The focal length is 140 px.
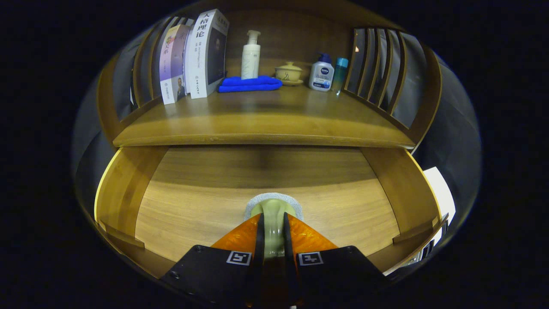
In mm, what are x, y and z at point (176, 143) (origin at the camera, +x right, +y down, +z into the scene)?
(-112, -22, 124)

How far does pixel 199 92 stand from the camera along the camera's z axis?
0.21 m

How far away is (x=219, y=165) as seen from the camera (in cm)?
24.8

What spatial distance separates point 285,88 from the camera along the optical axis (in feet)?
1.01

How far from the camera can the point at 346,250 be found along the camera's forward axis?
62 mm

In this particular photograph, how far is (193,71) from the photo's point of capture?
6.69 inches

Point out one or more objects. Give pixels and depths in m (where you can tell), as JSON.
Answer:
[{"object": "lidded yellow bowl", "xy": [289, 73], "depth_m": 0.289}, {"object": "white-and-blue bottle", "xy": [321, 75], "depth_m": 0.296}, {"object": "white pump bottle", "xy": [251, 56], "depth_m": 0.234}, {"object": "folded blue cloth", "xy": [249, 83], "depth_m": 0.249}, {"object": "countertop stand books", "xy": [193, 56]}, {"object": "teal bottle", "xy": [339, 73], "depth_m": 0.294}]

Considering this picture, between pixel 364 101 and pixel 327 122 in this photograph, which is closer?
pixel 327 122

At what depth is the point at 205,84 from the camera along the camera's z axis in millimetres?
199

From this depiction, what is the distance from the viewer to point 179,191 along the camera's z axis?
195mm

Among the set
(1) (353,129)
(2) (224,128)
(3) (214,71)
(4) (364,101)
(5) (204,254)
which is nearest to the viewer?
(5) (204,254)

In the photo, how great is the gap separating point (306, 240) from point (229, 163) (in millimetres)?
210

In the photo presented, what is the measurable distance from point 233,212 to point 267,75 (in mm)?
428

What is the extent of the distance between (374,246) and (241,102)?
1.150 feet

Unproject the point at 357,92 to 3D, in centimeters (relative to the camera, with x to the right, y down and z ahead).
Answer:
(24.3, -23.6, 33.2)

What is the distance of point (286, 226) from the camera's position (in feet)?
0.38

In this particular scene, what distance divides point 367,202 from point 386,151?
13.1 centimetres

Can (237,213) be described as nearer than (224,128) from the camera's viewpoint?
No
